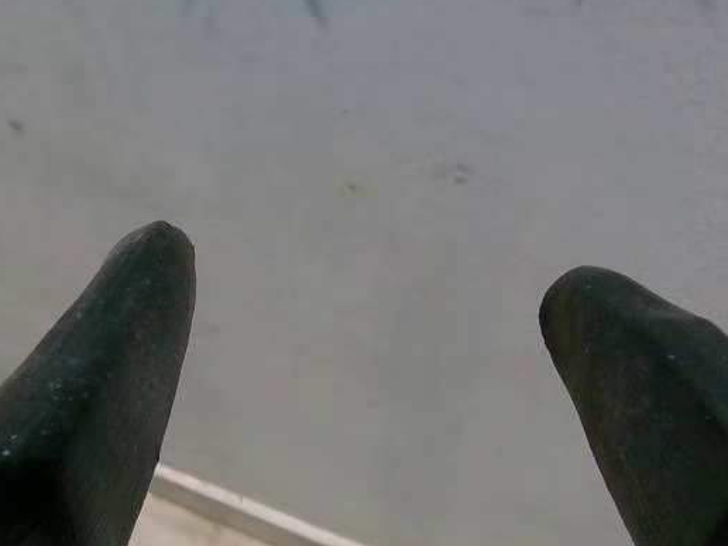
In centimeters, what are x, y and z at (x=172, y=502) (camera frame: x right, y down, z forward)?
(-30.5, 36.5, 90.5)

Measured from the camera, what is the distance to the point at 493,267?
0.41 m

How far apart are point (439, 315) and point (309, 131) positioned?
0.17 meters

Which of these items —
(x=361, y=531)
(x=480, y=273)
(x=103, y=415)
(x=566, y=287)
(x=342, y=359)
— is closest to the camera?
(x=103, y=415)

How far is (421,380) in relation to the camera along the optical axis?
515 mm

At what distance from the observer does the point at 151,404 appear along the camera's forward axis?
78 mm

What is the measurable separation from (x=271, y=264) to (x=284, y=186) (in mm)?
83

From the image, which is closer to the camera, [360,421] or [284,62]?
[284,62]

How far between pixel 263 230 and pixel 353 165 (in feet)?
0.36

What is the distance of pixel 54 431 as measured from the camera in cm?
5.6

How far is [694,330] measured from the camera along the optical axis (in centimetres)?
7.5

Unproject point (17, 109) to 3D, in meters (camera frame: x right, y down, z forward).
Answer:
(-0.309, -0.146, 0.491)

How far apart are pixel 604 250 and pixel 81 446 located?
36.6 centimetres

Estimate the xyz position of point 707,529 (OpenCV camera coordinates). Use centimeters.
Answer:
(3.7, 2.8, 6.5)

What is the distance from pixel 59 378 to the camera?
0.198ft

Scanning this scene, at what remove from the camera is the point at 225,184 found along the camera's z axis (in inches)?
17.97

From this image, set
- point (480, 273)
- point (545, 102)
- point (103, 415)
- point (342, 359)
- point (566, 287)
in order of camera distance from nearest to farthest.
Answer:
point (103, 415)
point (566, 287)
point (545, 102)
point (480, 273)
point (342, 359)

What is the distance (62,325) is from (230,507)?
0.86 meters

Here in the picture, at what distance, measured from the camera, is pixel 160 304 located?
8.1 centimetres

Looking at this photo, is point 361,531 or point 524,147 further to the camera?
point 361,531

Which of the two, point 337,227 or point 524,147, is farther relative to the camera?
point 337,227

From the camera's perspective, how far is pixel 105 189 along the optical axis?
1.688 ft

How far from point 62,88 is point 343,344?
0.32 m
